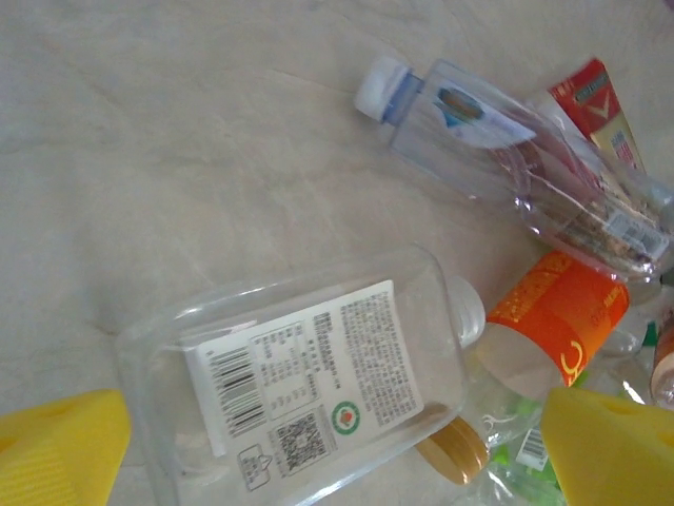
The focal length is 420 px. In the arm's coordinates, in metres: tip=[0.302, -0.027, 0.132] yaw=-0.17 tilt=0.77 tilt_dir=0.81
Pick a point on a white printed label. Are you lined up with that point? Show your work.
White printed label: pixel (306, 391)
Going straight down, the gripper lands at: (250, 378)
Gap right in the picture ≈ 0.022 m
Gap up in the picture ≈ -0.006 m
Picture right, in the arm's axes = (cos(yaw), sin(yaw)) = (cos(-0.17), sin(-0.17)) = (0.986, -0.169)
Picture up, in the arm's axes = (-sin(yaw), cos(yaw)) = (0.169, 0.986)
Move = gap right × picture right + gap up × picture up = 0.022 × (0.986, -0.169) + (-0.006) × (0.169, 0.986) = (0.021, -0.010) m
Target = tip + move = (0.302, -0.027) + (0.021, -0.010) = (0.323, -0.037) m
Length of the move = √(0.021² + (-0.010)²) = 0.023 m
Lined up (within 0.02 m)? 0.023 ≥ 0.02, so no
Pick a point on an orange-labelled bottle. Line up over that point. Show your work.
Orange-labelled bottle: pixel (553, 317)
Going straight down, the gripper lands at: (250, 378)
Gap right in the picture ≈ 0.166 m
Gap up in the picture ≈ 0.020 m
Picture right, in the arm's axes = (cos(yaw), sin(yaw)) = (cos(-0.17), sin(-0.17)) = (0.986, -0.169)
Picture up, in the arm's axes = (-sin(yaw), cos(yaw)) = (0.169, 0.986)
Move = gap right × picture right + gap up × picture up = 0.166 × (0.986, -0.169) + 0.020 × (0.169, 0.986) = (0.167, -0.008) m
Target = tip + move = (0.302, -0.027) + (0.167, -0.008) = (0.469, -0.035) m
Length of the move = √(0.167² + (-0.008)²) = 0.167 m
Lined up before the move (within 0.02 m)? 0.167 ≥ 0.02, so no
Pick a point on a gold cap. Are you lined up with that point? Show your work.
Gold cap: pixel (453, 448)
Going straight down, the gripper lands at: (250, 378)
Gap right in the picture ≈ 0.103 m
Gap up in the picture ≈ -0.041 m
Picture right, in the arm's axes = (cos(yaw), sin(yaw)) = (cos(-0.17), sin(-0.17)) = (0.986, -0.169)
Picture up, in the arm's axes = (-sin(yaw), cos(yaw)) = (0.169, 0.986)
Move = gap right × picture right + gap up × picture up = 0.103 × (0.986, -0.169) + (-0.041) × (0.169, 0.986) = (0.095, -0.058) m
Target = tip + move = (0.302, -0.027) + (0.095, -0.058) = (0.397, -0.085) m
Length of the move = √(0.095² + (-0.058)²) = 0.111 m
Lined up (within 0.02 m)? 0.111 ≥ 0.02, so no
